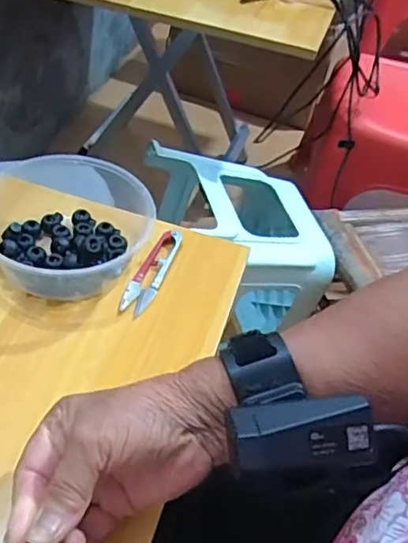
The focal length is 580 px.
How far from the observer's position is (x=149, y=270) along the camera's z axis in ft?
1.65

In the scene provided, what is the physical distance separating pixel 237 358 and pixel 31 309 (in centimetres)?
20.3

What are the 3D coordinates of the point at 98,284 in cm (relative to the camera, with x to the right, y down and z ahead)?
(-8.7, 1.1, 47.1)

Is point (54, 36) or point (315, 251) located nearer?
point (315, 251)

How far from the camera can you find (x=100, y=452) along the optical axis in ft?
0.96

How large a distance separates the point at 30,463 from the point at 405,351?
0.685 ft

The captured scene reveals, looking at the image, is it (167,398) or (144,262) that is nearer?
(167,398)

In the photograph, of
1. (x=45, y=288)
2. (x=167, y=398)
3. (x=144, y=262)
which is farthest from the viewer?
(x=144, y=262)

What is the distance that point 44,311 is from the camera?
45.1 cm

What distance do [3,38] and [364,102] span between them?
71.2 centimetres

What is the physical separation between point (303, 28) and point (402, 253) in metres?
0.42

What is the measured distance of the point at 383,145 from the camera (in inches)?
42.19

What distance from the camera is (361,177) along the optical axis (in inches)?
45.07

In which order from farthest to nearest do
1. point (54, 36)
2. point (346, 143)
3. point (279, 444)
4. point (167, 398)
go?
point (54, 36) > point (346, 143) > point (167, 398) > point (279, 444)

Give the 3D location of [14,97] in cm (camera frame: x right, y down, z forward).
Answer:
(-42.4, -39.0, 126.7)

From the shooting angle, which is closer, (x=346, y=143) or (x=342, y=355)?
(x=342, y=355)

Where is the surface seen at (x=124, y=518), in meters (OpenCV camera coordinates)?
(-0.047, 0.145, 0.338)

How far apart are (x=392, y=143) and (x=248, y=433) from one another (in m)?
0.90

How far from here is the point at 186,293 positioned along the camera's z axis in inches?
19.53

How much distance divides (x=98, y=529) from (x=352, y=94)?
964 millimetres

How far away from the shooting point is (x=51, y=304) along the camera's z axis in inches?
17.90

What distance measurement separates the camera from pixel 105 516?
33.3cm

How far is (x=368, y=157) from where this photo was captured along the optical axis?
1.10 m
